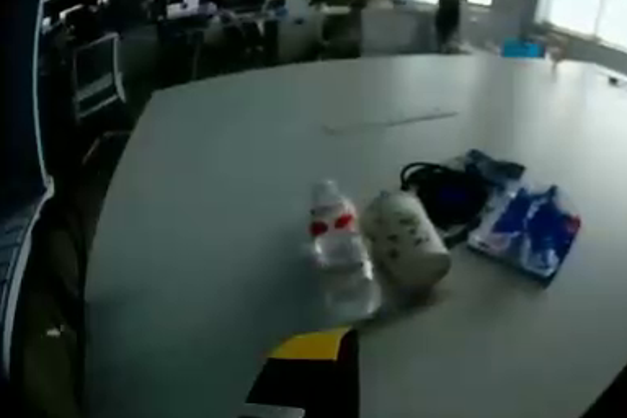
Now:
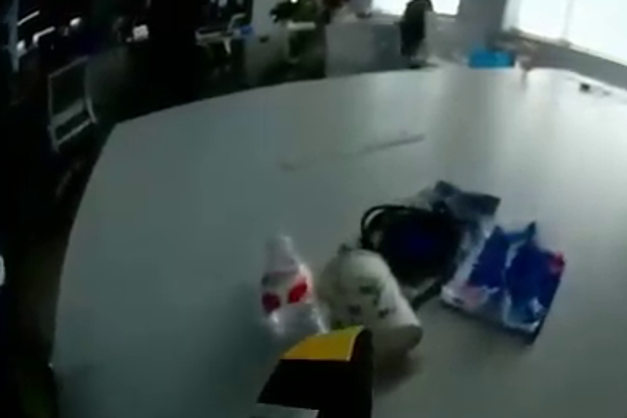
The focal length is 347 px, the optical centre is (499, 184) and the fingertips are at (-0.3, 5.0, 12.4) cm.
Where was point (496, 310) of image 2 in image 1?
[517, 255]
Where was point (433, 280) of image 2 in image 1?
[462, 226]
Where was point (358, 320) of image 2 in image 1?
[392, 249]
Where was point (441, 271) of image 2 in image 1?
[469, 221]
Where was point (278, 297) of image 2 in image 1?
[325, 224]
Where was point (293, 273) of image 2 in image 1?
[338, 206]
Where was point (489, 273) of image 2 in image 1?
[511, 224]
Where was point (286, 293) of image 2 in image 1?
[332, 221]
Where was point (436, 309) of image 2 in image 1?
[463, 251]
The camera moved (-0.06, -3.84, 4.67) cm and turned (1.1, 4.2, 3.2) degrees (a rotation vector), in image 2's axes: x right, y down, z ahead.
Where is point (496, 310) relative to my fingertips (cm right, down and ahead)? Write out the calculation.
Match in image 1: (517, 255)
Lens distortion: too large to triangulate
Depth ≈ 31.5 cm
Right of the camera ≈ -0.3 cm
Down from the camera ≈ 12.0 cm
From the fingertips = (right, down, depth) - fingertips = (-0.3, 12.0, 31.5) - (-0.3, 5.0, 12.4) = (0.0, 7.0, 19.1) cm
Between the fingers? no
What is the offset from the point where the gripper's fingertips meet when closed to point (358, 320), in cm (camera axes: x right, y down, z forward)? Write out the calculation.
Match in image 1: (392, 249)
Lens distortion: too large to triangulate
Depth ≈ 23.8 cm
Right of the camera ≈ -11.0 cm
Down from the camera ≈ 10.6 cm
From the fingertips = (right, down, depth) - fingertips = (-11.0, 10.6, 23.8) - (-0.3, 5.0, 12.4) = (-10.7, 5.6, 11.4) cm
Between the fingers? no
